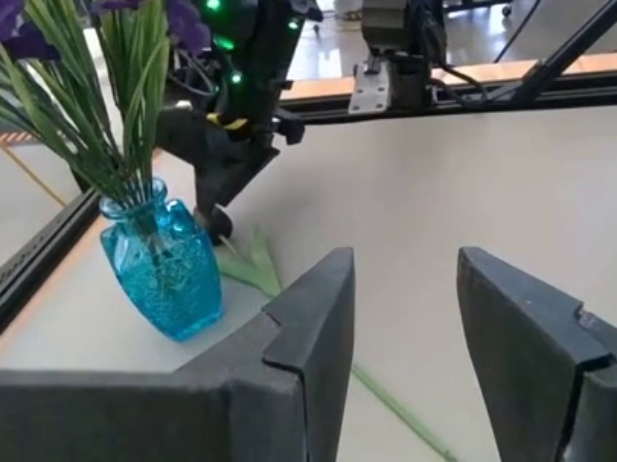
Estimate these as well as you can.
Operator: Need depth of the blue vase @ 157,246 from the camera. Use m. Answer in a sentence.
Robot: The camera's distance to the blue vase @ 157,246 comes out to 0.349 meters.
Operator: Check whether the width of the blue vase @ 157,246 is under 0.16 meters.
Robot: yes
